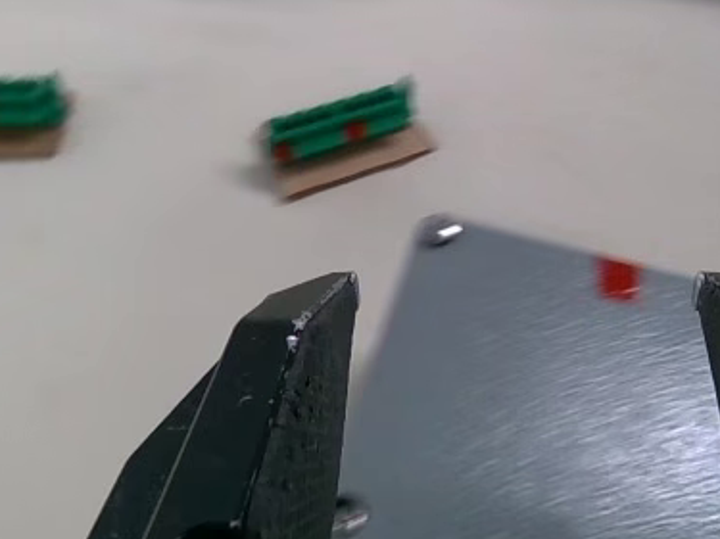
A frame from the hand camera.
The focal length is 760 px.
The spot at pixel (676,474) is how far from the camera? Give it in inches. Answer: 5.2 in.
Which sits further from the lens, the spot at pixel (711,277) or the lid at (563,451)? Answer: The lid at (563,451).
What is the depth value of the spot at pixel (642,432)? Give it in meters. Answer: 0.138 m.
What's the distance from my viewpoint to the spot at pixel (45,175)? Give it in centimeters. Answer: 25.5 cm.
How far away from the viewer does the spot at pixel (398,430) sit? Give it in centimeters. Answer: 14.2 cm.
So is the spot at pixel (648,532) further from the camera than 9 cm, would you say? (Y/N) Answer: Y.
